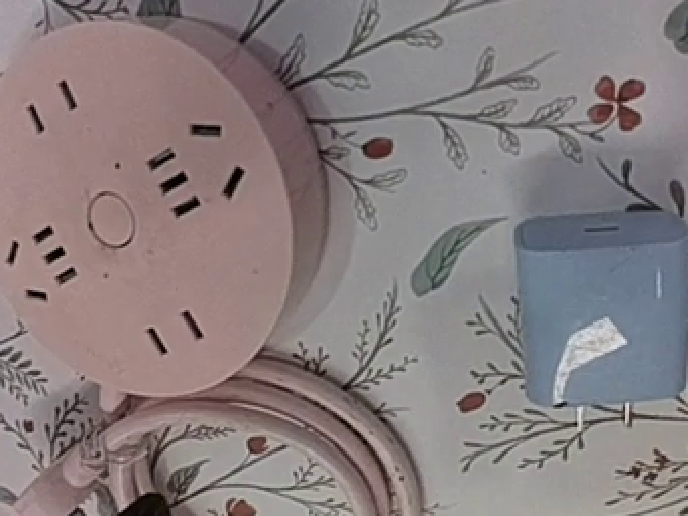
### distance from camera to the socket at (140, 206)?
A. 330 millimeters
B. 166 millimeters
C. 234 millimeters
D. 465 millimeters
B

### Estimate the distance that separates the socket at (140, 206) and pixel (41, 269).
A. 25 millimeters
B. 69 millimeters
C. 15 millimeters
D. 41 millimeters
D

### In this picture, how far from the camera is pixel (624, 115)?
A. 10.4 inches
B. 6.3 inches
B

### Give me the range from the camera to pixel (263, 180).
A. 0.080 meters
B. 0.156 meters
B

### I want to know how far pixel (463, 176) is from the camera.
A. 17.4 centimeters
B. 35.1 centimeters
A

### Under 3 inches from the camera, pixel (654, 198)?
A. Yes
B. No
B

